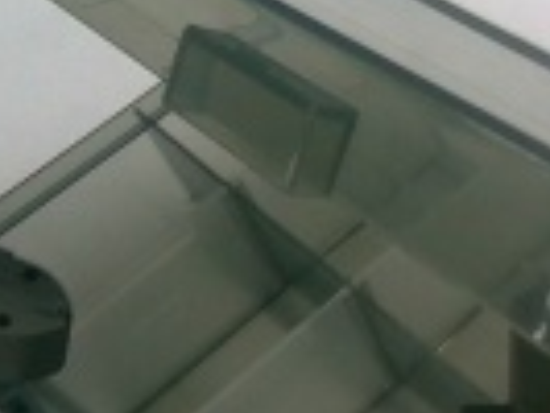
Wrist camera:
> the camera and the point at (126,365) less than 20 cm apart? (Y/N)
N
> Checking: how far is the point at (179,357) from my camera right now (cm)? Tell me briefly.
24.5 cm or so.
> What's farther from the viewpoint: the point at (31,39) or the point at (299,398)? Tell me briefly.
The point at (31,39) is the farther one.
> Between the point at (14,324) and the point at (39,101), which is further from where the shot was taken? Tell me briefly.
The point at (39,101), I'd say.
